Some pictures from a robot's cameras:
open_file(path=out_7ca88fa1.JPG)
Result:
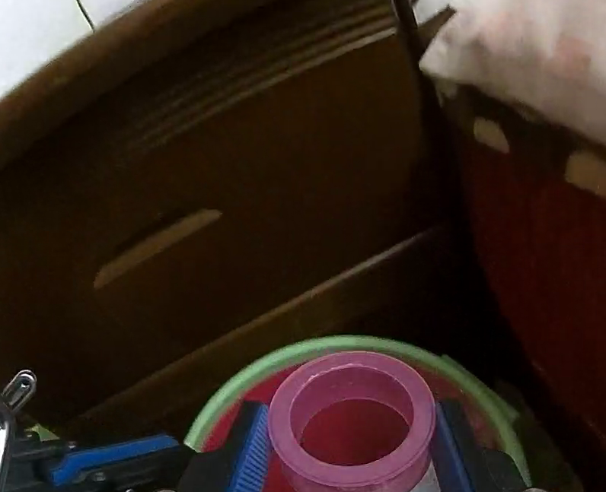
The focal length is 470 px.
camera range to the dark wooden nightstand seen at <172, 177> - 25.9 centimetres
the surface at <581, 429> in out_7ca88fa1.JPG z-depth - 27.7 centimetres
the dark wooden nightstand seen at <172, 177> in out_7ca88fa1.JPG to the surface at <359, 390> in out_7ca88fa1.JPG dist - 17.7 centimetres
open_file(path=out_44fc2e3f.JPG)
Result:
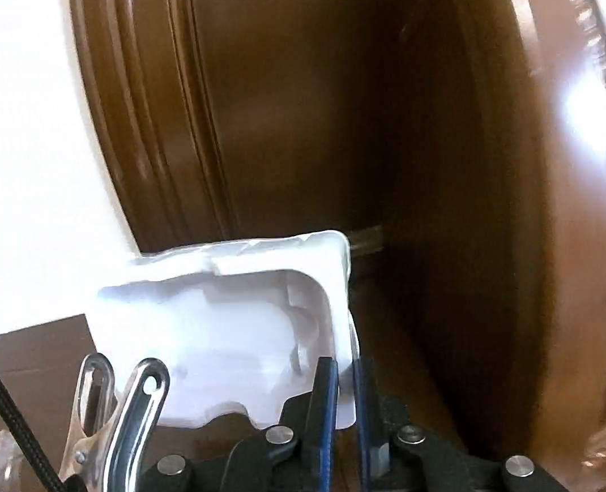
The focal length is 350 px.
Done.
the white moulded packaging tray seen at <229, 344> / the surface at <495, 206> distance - 12.6 centimetres
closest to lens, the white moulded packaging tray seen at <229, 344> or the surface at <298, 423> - the surface at <298, 423>
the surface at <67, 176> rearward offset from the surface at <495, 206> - 10.9 centimetres
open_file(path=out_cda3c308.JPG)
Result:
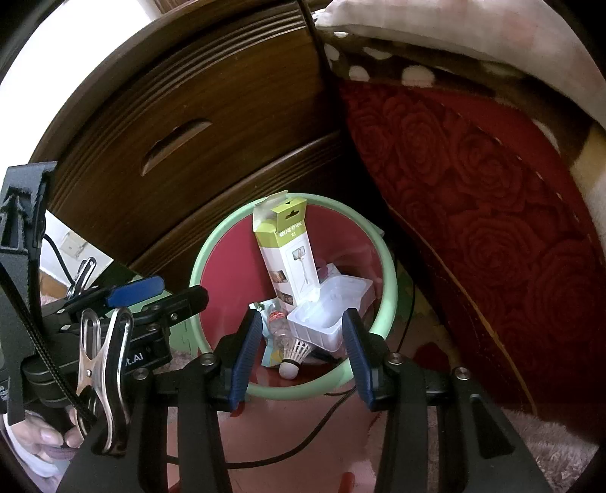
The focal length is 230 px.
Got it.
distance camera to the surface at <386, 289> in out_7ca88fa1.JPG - 35.7 centimetres
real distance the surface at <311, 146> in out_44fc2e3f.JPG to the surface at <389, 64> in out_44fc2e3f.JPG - 7.0 centimetres
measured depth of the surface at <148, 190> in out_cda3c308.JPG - 22.8 centimetres
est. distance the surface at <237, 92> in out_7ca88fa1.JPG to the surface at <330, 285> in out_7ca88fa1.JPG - 15.9 centimetres
